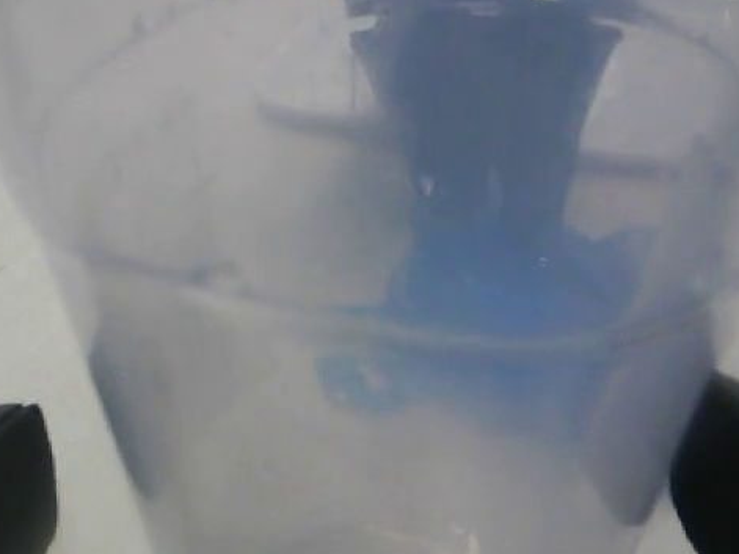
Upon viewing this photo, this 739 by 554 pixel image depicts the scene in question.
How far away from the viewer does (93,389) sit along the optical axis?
0.21 meters

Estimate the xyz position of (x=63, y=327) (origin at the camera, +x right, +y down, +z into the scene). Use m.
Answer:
(-0.092, 0.015, 0.231)

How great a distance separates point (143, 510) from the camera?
0.603ft

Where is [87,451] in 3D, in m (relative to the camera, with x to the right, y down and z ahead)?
(-0.072, 0.044, 0.196)

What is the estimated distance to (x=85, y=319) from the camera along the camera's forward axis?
9.23 inches

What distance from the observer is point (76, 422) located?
0.20 meters

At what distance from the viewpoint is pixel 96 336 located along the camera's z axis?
0.23 meters

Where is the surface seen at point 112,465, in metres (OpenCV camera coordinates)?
(-0.064, 0.047, 0.193)

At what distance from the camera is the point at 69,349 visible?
22.4 cm

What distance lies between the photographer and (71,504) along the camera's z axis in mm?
184

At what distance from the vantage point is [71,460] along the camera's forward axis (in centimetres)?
19.4

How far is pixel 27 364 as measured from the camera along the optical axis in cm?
21.9
